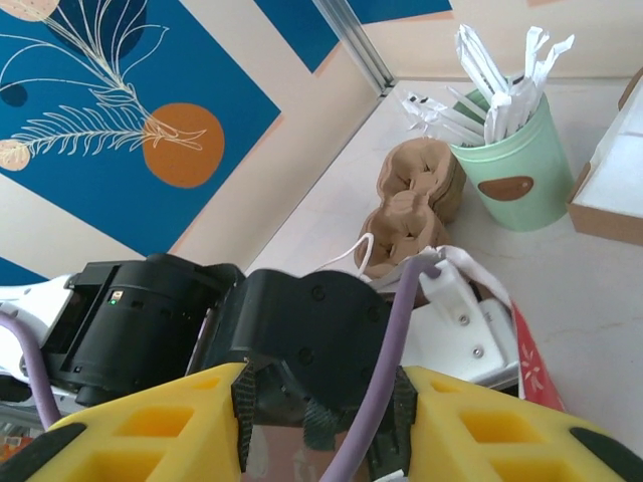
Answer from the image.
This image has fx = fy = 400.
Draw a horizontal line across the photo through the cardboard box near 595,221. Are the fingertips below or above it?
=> below
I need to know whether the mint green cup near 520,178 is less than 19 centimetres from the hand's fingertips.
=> no
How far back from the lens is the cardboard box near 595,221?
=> 41.6 centimetres
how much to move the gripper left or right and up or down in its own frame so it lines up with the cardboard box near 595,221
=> right 28.9 centimetres and down 9.6 centimetres
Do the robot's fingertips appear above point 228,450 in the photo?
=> yes
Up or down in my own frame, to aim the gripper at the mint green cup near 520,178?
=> down
